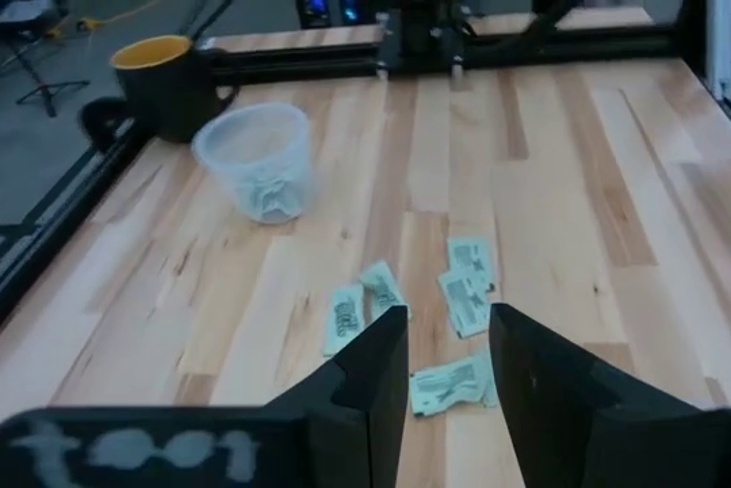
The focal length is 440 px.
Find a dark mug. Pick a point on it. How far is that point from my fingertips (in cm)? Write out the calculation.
Where the fingertips would meet: pixel (453, 325), depth ≈ 11.0 cm
Dark mug: pixel (171, 100), depth ≈ 51.4 cm
Ahead = object depth - fingertip depth = 51.4 - 11.0 = 40.4 cm
Right of the fingertips ≈ -29.6 cm
Down from the fingertips ≈ -19.3 cm
Total distance = sqrt(ahead^2 + right^2 + down^2) = sqrt(40.4^2 + (-29.6)^2 + (-19.3)^2) = 53.7 cm
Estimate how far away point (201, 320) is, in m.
0.372
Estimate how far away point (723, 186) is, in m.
0.429
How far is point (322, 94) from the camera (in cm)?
62.6
